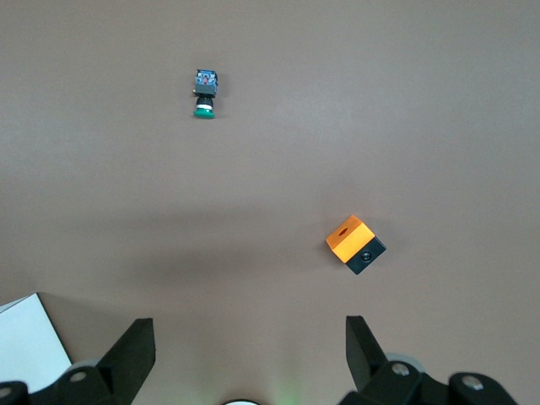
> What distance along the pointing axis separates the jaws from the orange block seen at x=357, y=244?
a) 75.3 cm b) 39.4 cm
b
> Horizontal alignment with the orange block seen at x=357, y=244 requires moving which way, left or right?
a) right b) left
a
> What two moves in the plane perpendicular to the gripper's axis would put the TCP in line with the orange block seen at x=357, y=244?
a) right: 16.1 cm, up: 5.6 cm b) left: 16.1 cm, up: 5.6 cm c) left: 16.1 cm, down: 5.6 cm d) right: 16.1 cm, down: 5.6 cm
d
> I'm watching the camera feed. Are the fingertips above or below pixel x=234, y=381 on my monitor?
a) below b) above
b
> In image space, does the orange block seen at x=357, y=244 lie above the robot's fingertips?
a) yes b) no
a
